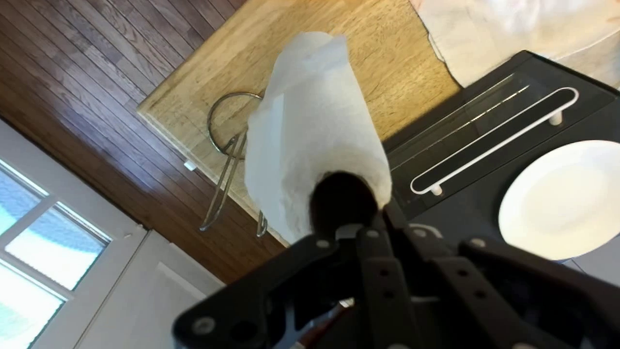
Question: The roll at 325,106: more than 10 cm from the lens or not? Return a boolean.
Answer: true

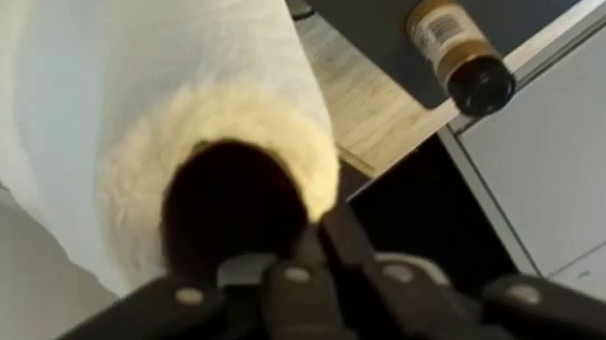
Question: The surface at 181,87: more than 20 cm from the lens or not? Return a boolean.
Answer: false

